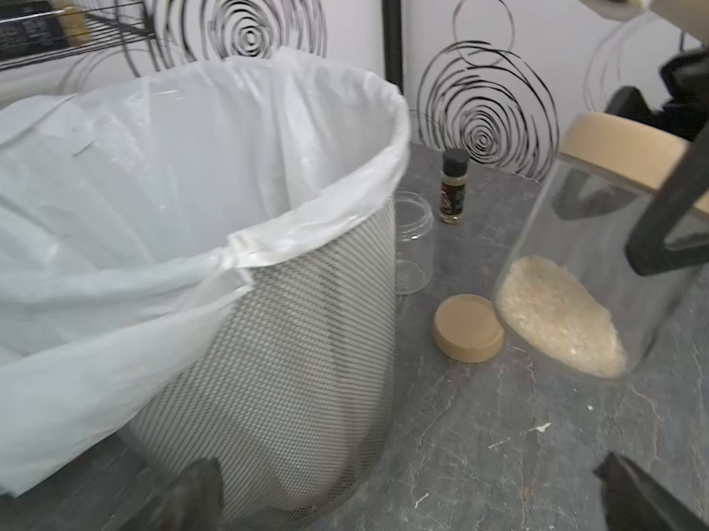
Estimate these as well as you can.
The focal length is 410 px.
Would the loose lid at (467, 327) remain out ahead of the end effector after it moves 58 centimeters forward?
nope

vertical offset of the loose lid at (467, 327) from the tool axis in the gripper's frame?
down by 20.6 centimeters

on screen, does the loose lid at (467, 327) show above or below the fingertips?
above

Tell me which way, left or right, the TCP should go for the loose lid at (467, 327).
right

